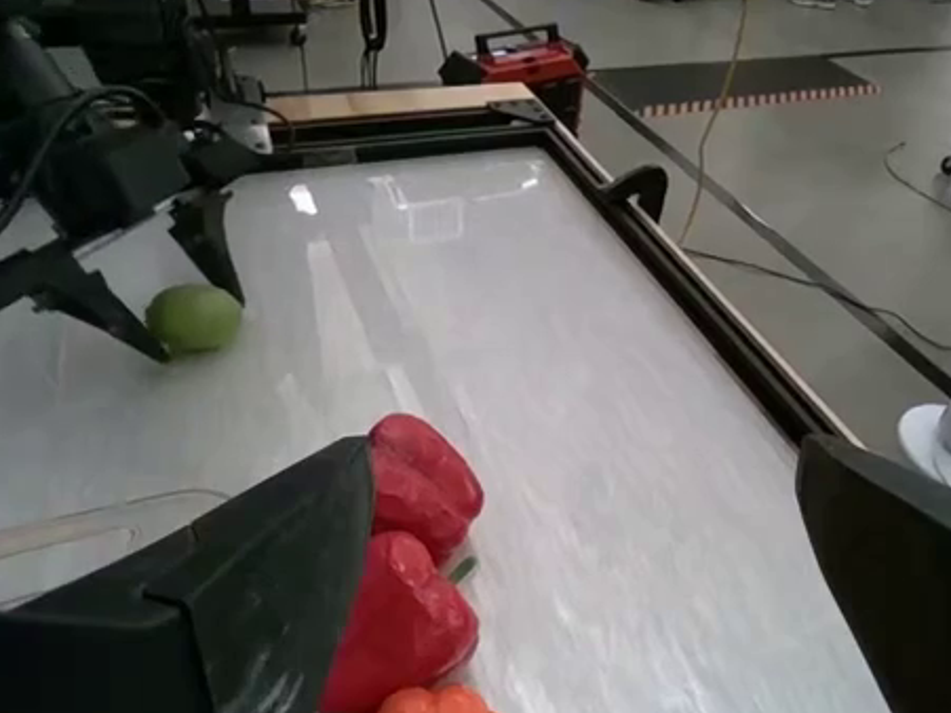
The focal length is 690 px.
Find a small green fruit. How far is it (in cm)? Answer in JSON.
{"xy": [192, 315], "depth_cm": 46.0}
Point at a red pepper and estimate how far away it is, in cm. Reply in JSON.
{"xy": [410, 640], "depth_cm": 28.0}
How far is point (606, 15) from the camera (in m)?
4.636
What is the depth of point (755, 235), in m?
2.575
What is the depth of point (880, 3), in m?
5.294
